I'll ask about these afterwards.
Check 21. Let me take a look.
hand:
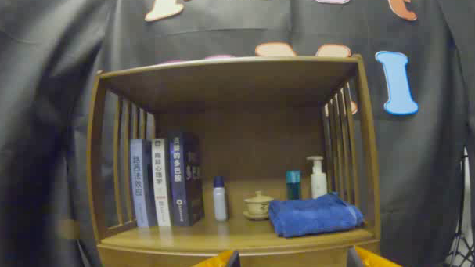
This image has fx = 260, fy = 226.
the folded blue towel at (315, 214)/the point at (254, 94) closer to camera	the folded blue towel at (315, 214)
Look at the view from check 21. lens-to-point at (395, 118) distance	84.4 cm
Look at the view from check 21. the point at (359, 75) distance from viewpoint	46.8 cm
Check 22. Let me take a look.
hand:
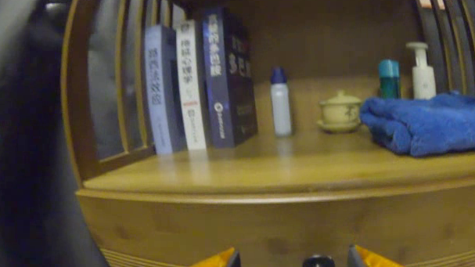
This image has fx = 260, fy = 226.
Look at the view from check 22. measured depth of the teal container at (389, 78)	39.7 cm
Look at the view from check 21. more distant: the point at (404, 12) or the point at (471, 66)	the point at (404, 12)
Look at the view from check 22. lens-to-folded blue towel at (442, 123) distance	18.7 cm
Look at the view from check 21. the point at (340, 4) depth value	95.6 cm
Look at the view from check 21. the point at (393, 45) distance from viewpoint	89.8 cm
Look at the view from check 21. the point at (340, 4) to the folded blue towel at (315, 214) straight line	104.1 cm
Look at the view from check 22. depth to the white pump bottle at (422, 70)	37.4 cm
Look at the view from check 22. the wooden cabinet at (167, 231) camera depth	21.7 cm
